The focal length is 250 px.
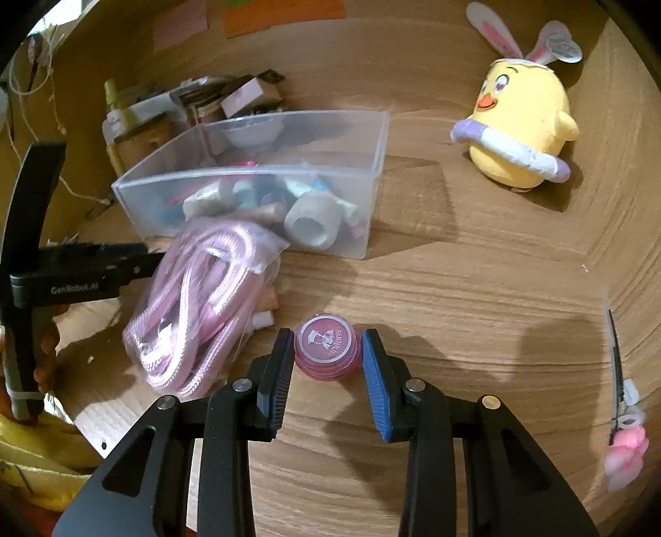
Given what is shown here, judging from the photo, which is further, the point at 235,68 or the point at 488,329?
the point at 235,68

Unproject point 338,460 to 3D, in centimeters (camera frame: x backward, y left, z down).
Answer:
(-10.2, -0.6, 9.2)

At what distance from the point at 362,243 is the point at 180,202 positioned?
0.156m

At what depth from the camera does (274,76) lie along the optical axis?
317 mm

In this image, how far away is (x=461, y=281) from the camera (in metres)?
0.170

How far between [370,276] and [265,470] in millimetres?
142

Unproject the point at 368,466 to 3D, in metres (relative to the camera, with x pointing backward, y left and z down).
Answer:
(-0.098, -0.021, 0.095)

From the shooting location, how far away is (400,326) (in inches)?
5.97

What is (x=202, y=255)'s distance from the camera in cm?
14.7

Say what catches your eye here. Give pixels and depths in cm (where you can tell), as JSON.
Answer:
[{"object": "white tape roll", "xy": [312, 225], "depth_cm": 17.7}, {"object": "small round pink jar", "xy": [326, 351], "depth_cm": 11.7}, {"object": "yellow chick plush", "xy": [522, 123]}, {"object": "pink charm", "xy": [623, 450]}]

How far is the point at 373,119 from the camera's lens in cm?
23.9

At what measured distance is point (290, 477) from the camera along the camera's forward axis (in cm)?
9.7

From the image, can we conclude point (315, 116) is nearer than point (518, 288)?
No

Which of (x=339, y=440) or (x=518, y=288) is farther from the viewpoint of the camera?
(x=518, y=288)

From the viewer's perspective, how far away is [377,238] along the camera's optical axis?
0.208 metres

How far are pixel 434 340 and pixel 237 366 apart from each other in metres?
0.120

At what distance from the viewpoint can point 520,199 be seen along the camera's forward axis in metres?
0.240

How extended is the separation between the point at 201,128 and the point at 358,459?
39.5 centimetres
